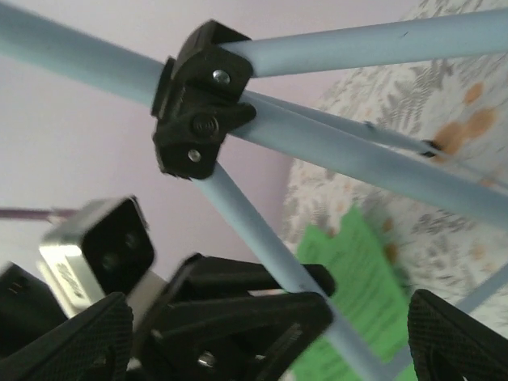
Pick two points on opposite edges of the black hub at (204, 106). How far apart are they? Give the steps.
True size ≈ 5.6 cm
Edges: (185, 178), (226, 27)
Size in pixels = √((226 − 185)² + (178 − 27)²) = 156 px
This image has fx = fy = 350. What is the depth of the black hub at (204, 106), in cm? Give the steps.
Depth = focal length × true size ÷ size in pixels = 350 × 5.6 ÷ 156 = 12.6 cm
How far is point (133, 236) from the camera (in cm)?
18.0
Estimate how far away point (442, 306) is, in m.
0.080
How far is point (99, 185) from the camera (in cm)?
73.4
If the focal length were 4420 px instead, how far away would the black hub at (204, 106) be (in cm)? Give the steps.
Depth = focal length × true size ÷ size in pixels = 4420 × 5.6 ÷ 156 = 158.7 cm
